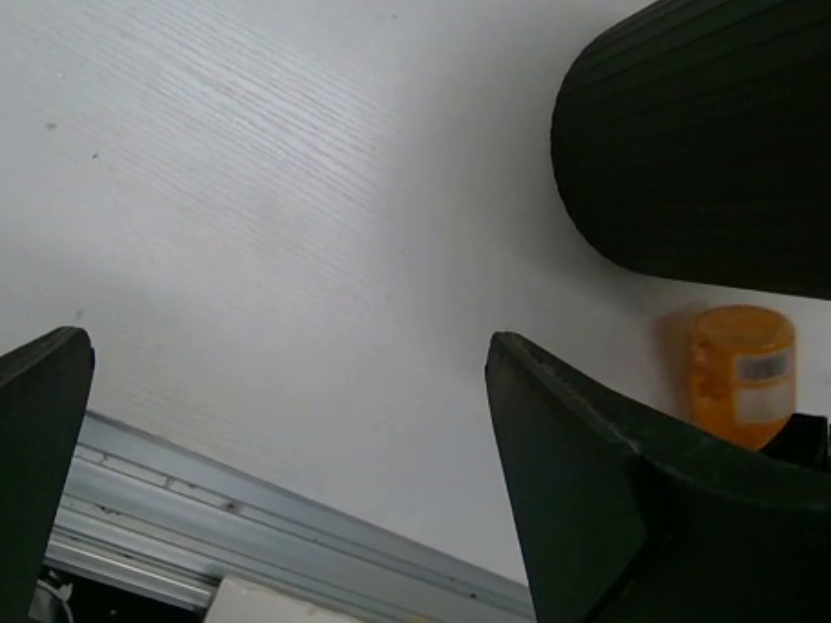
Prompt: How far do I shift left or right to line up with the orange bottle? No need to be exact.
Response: right by 28 centimeters

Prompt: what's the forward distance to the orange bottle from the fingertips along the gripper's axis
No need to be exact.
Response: about 15 centimeters

